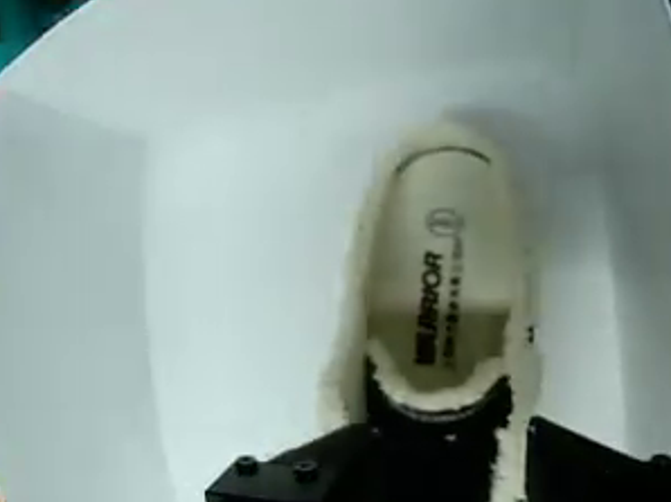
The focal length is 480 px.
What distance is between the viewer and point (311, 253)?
0.265 m

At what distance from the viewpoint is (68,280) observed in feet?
0.840

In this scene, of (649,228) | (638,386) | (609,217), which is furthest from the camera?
(609,217)

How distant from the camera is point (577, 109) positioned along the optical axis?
0.213 metres

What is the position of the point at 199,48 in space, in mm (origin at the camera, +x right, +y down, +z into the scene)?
(-71, -97, 213)

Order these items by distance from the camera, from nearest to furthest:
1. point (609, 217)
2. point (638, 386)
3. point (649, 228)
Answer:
point (649, 228)
point (638, 386)
point (609, 217)

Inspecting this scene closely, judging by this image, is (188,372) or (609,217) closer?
(609,217)

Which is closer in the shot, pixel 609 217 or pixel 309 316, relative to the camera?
pixel 609 217

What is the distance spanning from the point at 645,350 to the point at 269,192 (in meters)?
0.216

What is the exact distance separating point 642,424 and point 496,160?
136 millimetres

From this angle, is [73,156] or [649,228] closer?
[649,228]

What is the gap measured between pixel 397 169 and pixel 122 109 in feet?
0.606

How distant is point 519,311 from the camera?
0.153 meters

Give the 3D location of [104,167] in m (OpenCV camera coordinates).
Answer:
(-0.157, -0.054, 0.289)

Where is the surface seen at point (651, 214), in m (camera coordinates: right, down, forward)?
(0.104, -0.013, 0.132)

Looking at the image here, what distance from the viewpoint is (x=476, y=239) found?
0.660ft

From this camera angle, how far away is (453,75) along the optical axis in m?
0.242

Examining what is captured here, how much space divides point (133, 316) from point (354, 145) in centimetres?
18.5

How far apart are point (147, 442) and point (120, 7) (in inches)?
10.22

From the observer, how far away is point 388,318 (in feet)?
0.712

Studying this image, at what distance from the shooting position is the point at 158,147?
0.322 m

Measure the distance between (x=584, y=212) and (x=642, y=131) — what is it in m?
0.087

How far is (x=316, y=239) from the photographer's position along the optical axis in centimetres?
26.5
